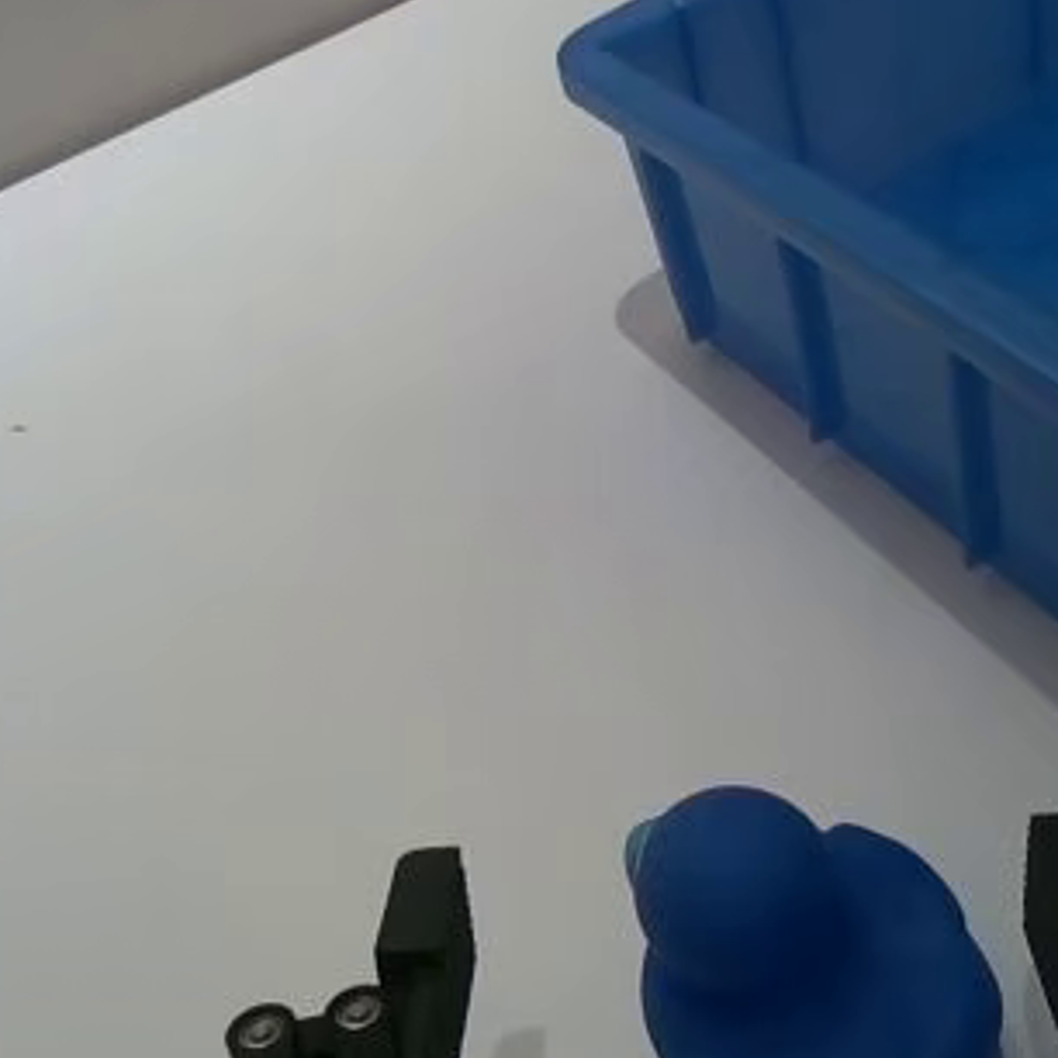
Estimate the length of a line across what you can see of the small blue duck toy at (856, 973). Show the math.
Physical span: about 4.4 cm
Opposite edges: (644, 973), (990, 973)
Apparent span = 990 - 644 = 346 px
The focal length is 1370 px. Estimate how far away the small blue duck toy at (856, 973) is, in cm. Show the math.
Distance = focal length * physical span / apparent span = 1370 * 4.4 / 346 = 17.4 cm
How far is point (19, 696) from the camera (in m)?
0.280
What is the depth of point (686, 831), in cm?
17.1
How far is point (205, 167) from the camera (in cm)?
42.7
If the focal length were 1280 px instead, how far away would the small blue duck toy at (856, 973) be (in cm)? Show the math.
Distance = focal length * physical span / apparent span = 1280 * 4.4 / 346 = 16.3 cm
